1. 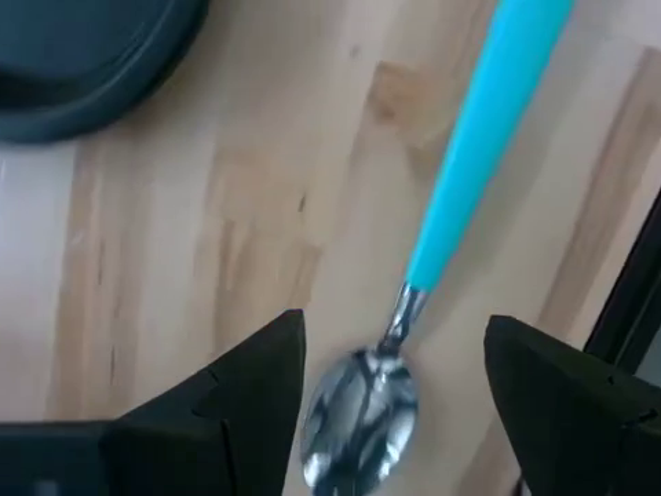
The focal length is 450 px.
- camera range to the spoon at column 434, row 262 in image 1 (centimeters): 13.9
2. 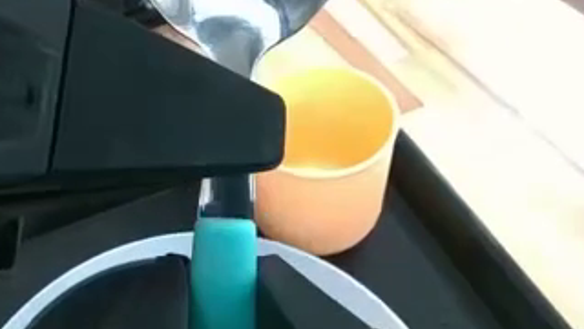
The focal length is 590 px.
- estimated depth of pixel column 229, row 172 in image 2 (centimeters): 9.6
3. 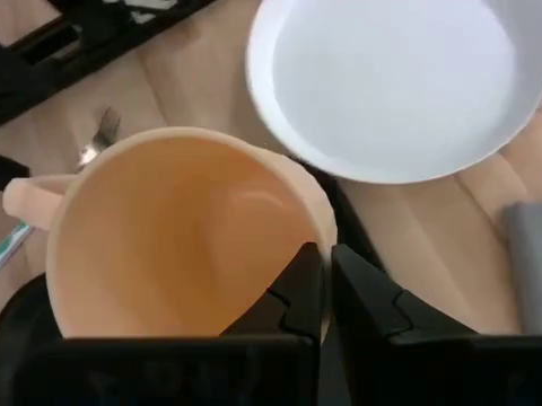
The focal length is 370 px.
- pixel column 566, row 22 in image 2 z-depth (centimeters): 52.5
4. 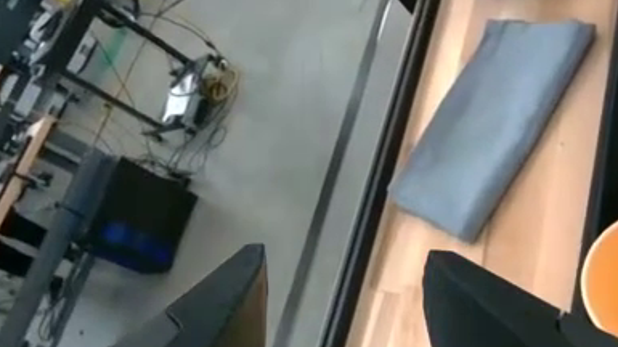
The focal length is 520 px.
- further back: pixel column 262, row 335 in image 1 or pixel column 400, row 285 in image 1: pixel column 400, row 285 in image 1
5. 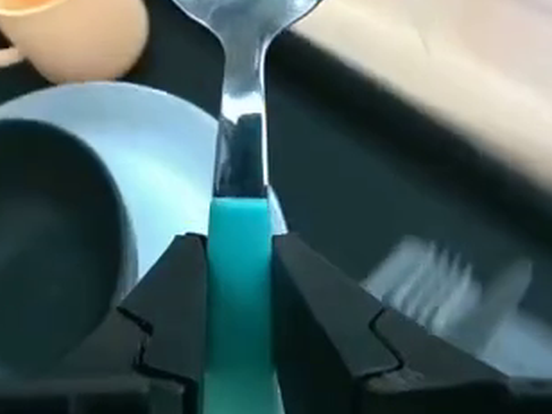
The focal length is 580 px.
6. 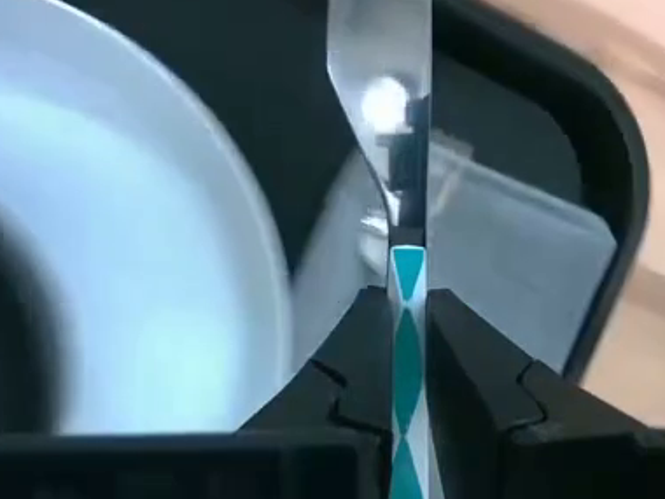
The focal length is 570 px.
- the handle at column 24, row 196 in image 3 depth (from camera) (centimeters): 13.1
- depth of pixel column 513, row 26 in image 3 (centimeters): 30.2
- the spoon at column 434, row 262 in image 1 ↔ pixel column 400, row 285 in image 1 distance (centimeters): 1.8
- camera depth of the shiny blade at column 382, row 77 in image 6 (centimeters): 10.7
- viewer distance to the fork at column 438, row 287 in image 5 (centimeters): 29.7
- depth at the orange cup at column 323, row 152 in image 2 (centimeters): 37.9
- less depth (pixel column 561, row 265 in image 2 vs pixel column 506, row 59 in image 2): pixel column 561, row 265 in image 2
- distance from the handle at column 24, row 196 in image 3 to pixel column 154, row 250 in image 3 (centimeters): 4.7
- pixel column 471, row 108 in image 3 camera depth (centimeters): 30.2
